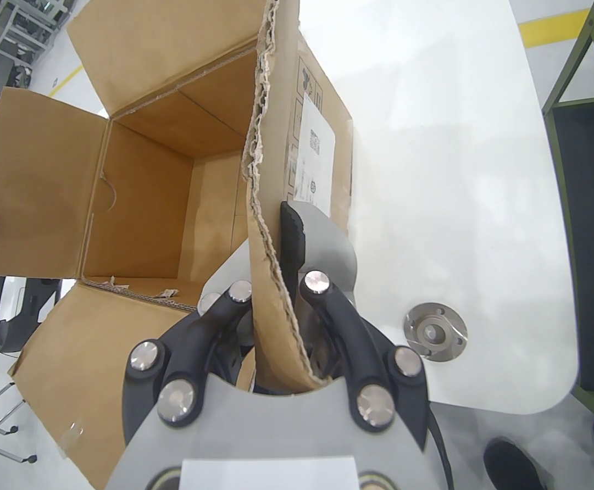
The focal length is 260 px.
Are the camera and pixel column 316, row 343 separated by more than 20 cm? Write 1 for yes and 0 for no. 0
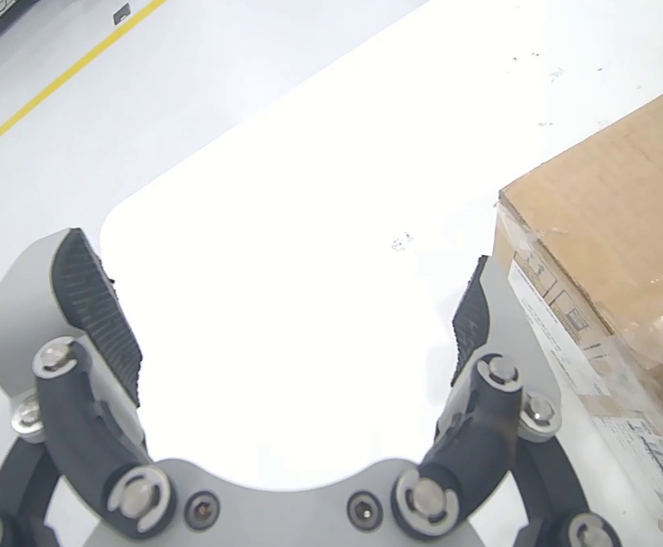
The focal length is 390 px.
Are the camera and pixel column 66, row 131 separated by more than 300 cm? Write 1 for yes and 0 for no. 0
